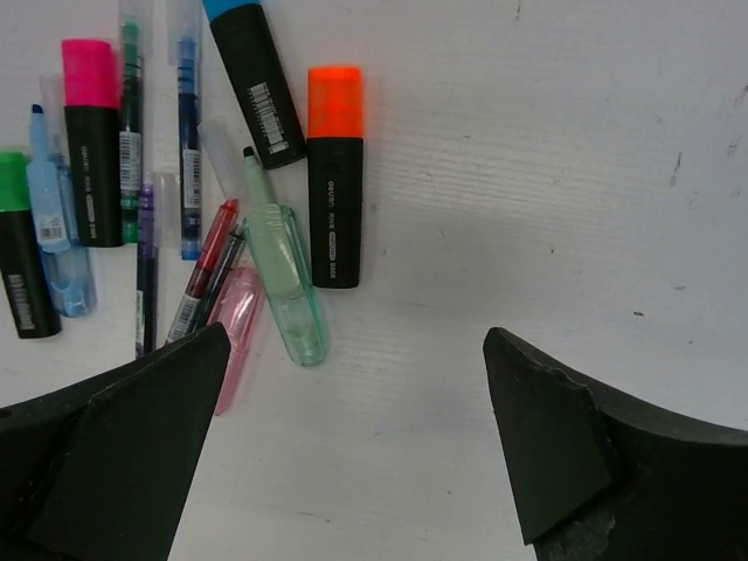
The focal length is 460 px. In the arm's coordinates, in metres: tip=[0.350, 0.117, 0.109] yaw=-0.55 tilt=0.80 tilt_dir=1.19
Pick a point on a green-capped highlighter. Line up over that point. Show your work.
Green-capped highlighter: pixel (271, 228)
Spot straight below the gripper: (392, 302)
Error right in the image ≈ -0.059 m
Error up in the image ≈ 0.037 m
Image right, in the arm's axes = (cos(yaw), sin(yaw)) = (cos(-0.55), sin(-0.55)) = (0.853, -0.523)
Image up, in the arm's axes = (-sin(yaw), cos(yaw)) = (0.523, 0.853)
Move = error right × image right + error up × image up = -0.059 × (0.853, -0.523) + 0.037 × (0.523, 0.853) = (-0.031, 0.062) m
New position = tip + move = (0.350, 0.117) + (-0.031, 0.062) = (0.319, 0.179) m
Length of the move = √((-0.031)² + 0.062²) = 0.069 m
Lined up already (within 0.02 m)? 0.069 ≥ 0.02, so no
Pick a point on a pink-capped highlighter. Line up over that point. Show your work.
Pink-capped highlighter: pixel (89, 59)
Spot straight below the gripper: (392, 302)
Error right in the image ≈ -0.152 m
Error up in the image ≈ 0.122 m
Image right, in the arm's axes = (cos(yaw), sin(yaw)) = (cos(-0.55), sin(-0.55)) = (0.853, -0.523)
Image up, in the arm's axes = (-sin(yaw), cos(yaw)) = (0.523, 0.853)
Move = error right × image right + error up × image up = -0.152 × (0.853, -0.523) + 0.122 × (0.523, 0.853) = (-0.066, 0.184) m
New position = tip + move = (0.350, 0.117) + (-0.066, 0.184) = (0.284, 0.301) m
Length of the move = √((-0.066)² + 0.184²) = 0.195 m
Lined up already (within 0.02 m)? 0.195 ≥ 0.02, so no
